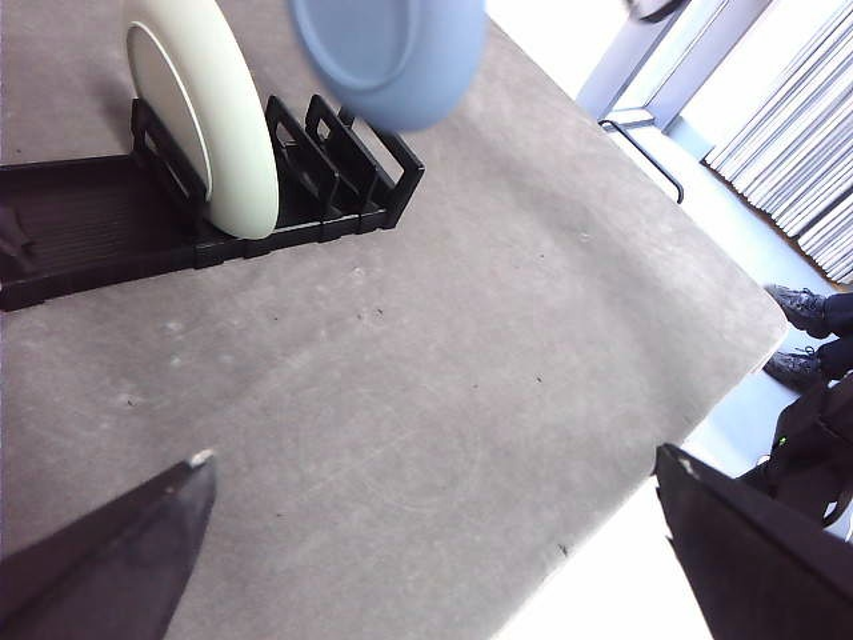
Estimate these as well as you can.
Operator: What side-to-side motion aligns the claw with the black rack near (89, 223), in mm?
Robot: Estimate: 261 mm to the left.
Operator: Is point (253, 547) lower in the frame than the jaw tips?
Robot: Yes.
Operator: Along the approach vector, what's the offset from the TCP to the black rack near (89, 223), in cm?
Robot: Around 34.8 cm forward.
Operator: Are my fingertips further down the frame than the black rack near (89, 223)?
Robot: Yes.
